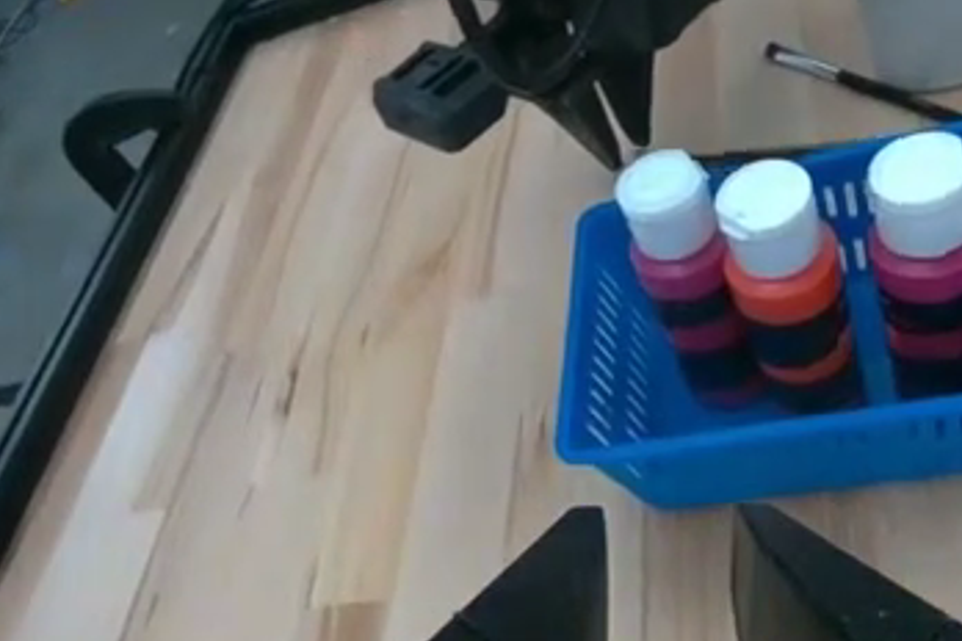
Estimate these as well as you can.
How far should you strafe to line up with the blue basket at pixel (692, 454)? Roughly is fine.
17 mm to the right

70 mm forward along the gripper axis — would that still leave it short of the blue basket?
Options: Yes | No
Yes

